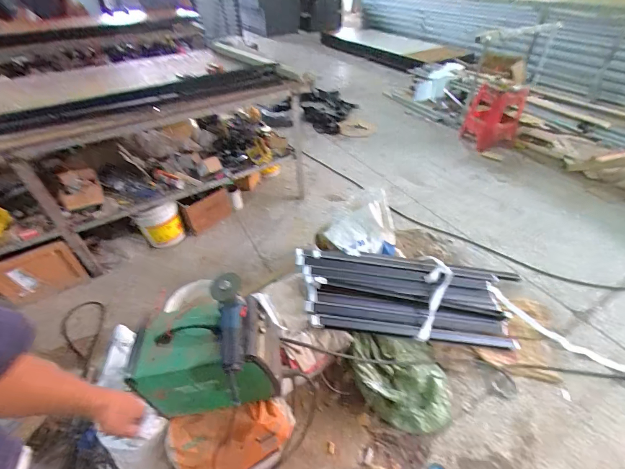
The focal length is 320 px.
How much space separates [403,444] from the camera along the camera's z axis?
4.008 ft

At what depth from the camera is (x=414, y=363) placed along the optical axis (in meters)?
1.380

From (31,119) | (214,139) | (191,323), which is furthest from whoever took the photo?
(214,139)

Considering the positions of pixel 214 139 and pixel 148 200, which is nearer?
pixel 148 200

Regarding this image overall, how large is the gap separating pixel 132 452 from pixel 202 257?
3.827 ft

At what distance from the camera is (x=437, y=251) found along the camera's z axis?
5.853ft

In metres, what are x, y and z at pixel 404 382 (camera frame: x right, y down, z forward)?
(0.377, 0.609, 1.313)

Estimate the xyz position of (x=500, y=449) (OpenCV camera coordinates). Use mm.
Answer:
(703, 804, 1197)

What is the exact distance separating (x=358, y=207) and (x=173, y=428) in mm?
1221

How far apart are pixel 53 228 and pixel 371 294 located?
1690 mm

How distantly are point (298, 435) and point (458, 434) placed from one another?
2.035 feet

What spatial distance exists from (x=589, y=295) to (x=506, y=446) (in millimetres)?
1042

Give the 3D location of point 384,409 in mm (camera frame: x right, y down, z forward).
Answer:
(289, 704, 1286)

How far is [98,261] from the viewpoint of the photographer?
6.246 ft

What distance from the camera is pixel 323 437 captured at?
1250 millimetres

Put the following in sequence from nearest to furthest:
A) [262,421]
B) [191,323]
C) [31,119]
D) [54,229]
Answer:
[191,323] < [262,421] < [31,119] < [54,229]

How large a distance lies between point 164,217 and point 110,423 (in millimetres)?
1659

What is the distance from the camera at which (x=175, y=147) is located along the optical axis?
7.379ft

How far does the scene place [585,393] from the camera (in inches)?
52.96

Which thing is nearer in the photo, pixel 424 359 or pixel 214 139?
pixel 424 359

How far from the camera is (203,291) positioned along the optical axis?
1417 mm

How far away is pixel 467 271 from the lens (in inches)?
66.17
